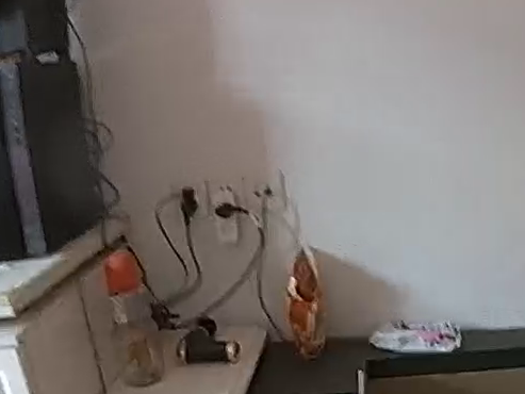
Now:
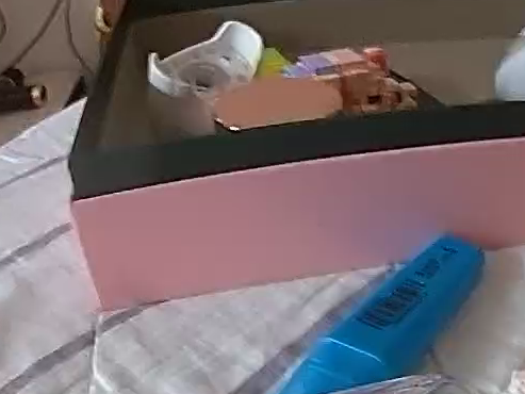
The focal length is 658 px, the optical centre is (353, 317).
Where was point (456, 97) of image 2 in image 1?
out of view
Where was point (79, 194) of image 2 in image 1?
out of view
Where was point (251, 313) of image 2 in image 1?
out of view
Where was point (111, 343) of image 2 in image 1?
out of view
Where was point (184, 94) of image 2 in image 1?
out of view
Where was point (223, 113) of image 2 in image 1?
out of view
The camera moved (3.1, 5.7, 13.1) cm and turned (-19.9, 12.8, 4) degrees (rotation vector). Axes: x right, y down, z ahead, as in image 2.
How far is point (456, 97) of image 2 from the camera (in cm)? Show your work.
In image 1: out of view, so can't triangulate
Depth by eye ≈ 33.8 cm
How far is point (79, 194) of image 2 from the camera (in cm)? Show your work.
In image 1: out of view, so can't triangulate
Depth by eye ≈ 19.2 cm
